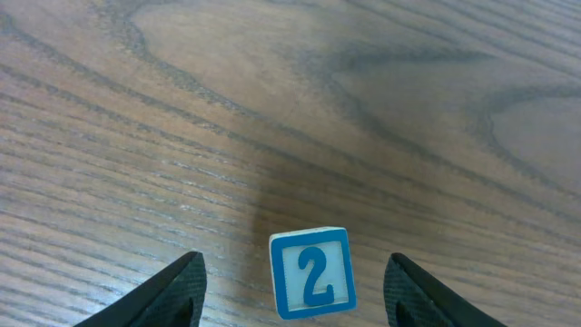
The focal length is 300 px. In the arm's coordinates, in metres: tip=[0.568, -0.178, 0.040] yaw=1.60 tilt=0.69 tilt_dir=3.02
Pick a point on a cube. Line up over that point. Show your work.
Cube: pixel (311, 269)
Where the gripper would land: (285, 263)
Gap right in the picture ≈ 0.009 m
Gap up in the picture ≈ -0.002 m
Picture right, in the arm's axes = (cos(yaw), sin(yaw)) = (cos(1.60), sin(1.60)) = (-0.029, 1.000)
Picture up, in the arm's axes = (-sin(yaw), cos(yaw)) = (-1.000, -0.029)
Move = gap right × picture right + gap up × picture up = 0.009 × (-0.029, 1.000) + (-0.002) × (-1.000, -0.029) = (0.002, 0.009) m
Target = tip + move = (0.568, -0.178) + (0.002, 0.009) = (0.570, -0.169) m
Length of the move = √(0.002² + 0.009²) = 0.009 m
Lined up before the move (within 0.02 m)? 0.009 < 0.02, so yes
